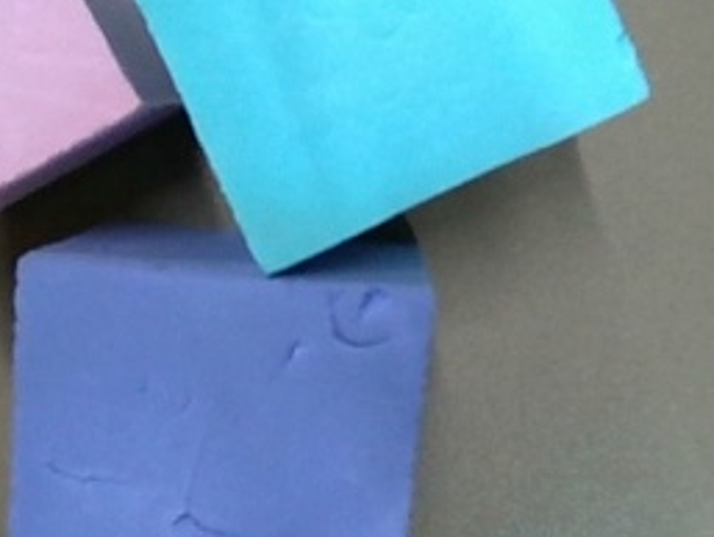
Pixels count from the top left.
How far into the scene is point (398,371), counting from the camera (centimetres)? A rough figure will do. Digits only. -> 16
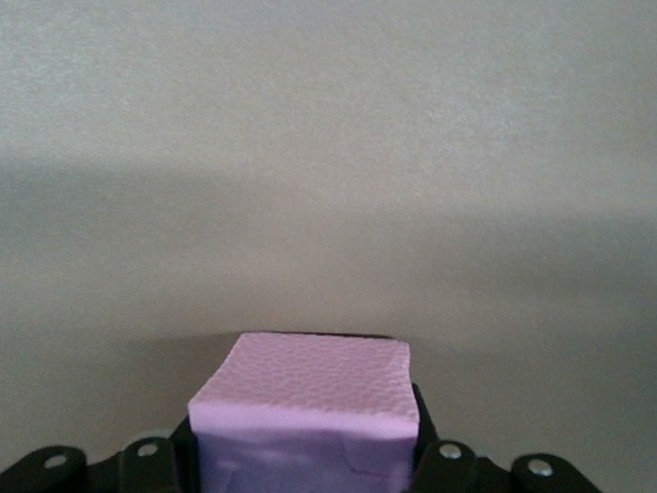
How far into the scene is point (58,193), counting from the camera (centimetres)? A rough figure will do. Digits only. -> 16
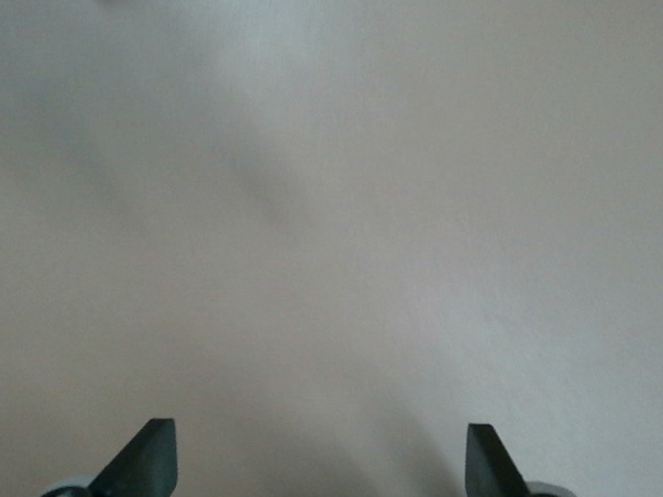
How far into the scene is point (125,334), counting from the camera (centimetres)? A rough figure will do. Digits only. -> 34
